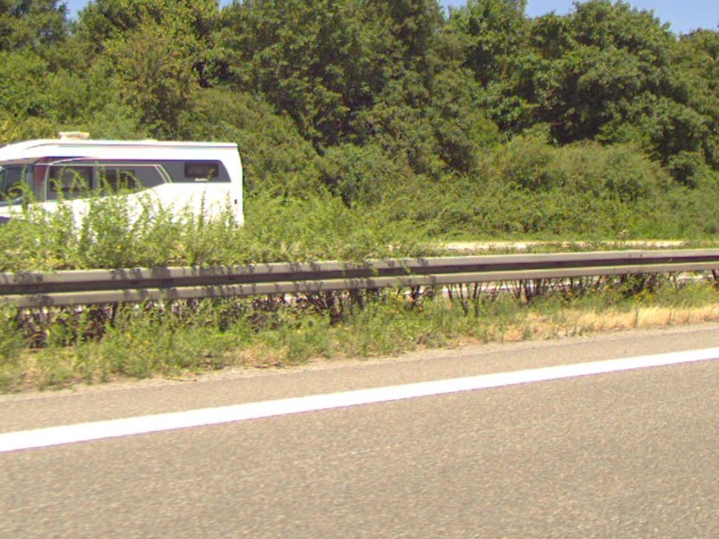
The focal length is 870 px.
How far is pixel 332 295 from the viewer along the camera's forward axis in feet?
32.3

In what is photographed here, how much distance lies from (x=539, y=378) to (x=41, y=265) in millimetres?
4171

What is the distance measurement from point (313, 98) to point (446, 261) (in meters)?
28.8

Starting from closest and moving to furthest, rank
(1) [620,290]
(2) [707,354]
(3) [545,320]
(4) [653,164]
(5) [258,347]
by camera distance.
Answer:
1. (5) [258,347]
2. (2) [707,354]
3. (3) [545,320]
4. (1) [620,290]
5. (4) [653,164]

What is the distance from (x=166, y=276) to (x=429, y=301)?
2812mm

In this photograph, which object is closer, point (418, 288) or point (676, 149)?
point (418, 288)

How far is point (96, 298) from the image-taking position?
7.77 metres

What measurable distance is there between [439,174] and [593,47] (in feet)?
51.9

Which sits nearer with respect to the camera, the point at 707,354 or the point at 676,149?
the point at 707,354

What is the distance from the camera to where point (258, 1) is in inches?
1581

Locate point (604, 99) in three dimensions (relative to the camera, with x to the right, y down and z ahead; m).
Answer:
(13.70, -9.29, 50.26)

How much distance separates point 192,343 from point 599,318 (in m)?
5.07

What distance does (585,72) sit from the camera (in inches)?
1987

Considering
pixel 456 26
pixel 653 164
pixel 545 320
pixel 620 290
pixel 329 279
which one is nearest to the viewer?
pixel 329 279

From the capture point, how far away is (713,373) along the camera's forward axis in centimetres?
748

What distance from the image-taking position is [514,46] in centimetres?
5458

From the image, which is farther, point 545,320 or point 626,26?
point 626,26

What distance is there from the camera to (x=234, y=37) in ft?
131

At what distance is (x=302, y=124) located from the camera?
3766 cm

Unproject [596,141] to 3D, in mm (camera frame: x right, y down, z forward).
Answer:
(13179, -6986, 50316)

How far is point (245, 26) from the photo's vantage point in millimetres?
39669

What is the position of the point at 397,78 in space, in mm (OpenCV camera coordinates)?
(1864, -9152, 43309)

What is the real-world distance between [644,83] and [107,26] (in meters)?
31.2
